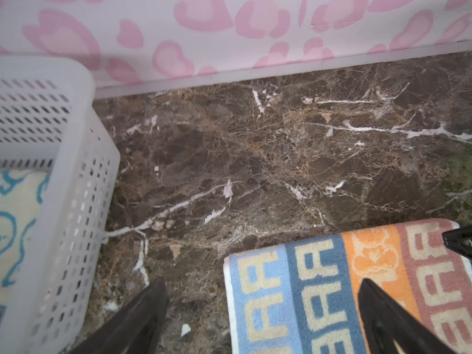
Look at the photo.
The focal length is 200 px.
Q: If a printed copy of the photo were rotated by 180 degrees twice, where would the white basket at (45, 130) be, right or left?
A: left
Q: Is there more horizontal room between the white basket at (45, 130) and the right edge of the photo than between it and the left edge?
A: yes
